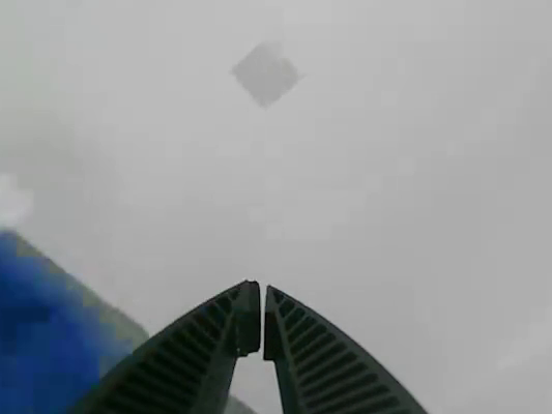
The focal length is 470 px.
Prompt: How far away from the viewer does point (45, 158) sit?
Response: about 57.2 cm

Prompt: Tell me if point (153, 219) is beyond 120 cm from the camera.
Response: no

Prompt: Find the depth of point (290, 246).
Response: about 61.2 cm

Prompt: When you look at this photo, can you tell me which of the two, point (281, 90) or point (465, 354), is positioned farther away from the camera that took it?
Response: point (465, 354)

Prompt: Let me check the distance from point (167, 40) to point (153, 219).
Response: about 21.8 cm

